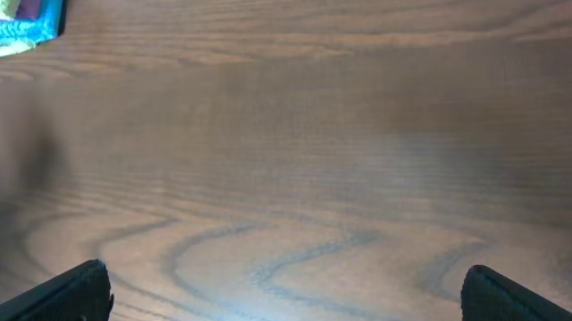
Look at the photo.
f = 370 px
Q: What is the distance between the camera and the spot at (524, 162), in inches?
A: 11.4 inches
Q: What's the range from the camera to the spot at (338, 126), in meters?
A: 0.347 meters
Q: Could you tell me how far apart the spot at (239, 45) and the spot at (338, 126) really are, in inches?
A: 6.2 inches
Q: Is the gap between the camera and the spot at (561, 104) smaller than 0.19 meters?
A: no
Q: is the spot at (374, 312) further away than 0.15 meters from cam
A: yes
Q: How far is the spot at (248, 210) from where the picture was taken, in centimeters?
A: 34.7 centimeters
